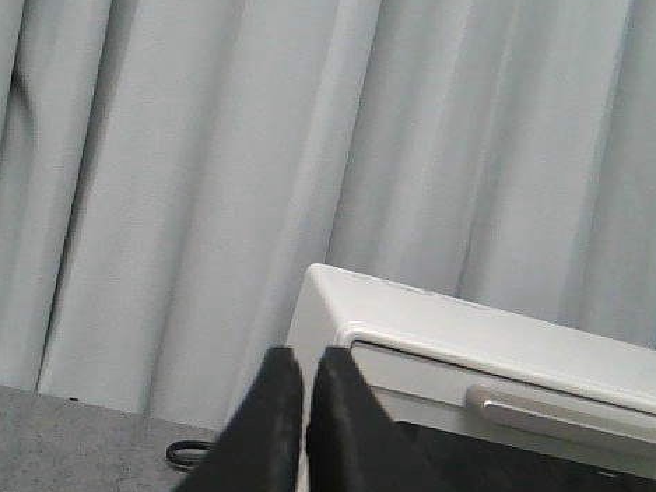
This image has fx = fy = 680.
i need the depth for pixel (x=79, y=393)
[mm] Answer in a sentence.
The z-distance from the camera to pixel (x=79, y=393) is 679 mm.
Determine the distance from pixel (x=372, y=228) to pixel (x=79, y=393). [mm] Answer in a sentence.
The actual distance between pixel (x=372, y=228) and pixel (x=79, y=393) is close to 334 mm.
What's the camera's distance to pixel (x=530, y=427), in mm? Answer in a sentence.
By my estimate, pixel (x=530, y=427) is 405 mm from the camera.
